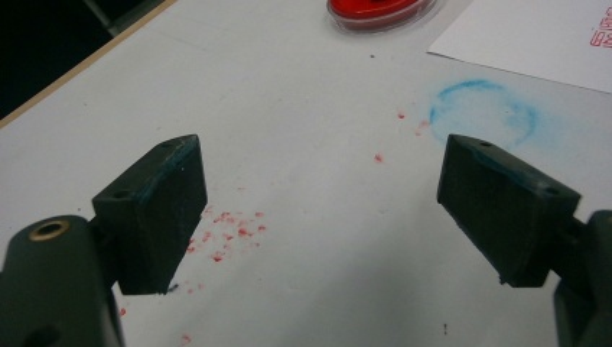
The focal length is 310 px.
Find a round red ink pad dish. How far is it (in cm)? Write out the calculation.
Pixel: (365, 16)
Endpoints: (331, 15), (423, 15)
Apparent size = 423 - 331 = 92 px
Actual size ~ 6.3 cm
Distance from the camera = focal length * actual size / apparent size = 310 * 6.3 / 92 = 21.2 cm
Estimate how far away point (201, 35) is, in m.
0.306
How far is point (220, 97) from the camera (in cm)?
23.2
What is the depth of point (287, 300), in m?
0.129
